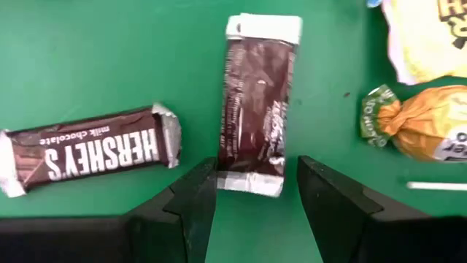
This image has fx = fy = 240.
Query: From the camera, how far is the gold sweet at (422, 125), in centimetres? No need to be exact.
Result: 9 centimetres.
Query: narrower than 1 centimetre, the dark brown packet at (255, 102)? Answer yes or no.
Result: No.
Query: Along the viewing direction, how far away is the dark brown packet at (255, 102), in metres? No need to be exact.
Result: 0.10 metres.
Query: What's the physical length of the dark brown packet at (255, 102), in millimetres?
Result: 75 millimetres.
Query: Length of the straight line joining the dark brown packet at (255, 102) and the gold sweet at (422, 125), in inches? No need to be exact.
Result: 3 inches.
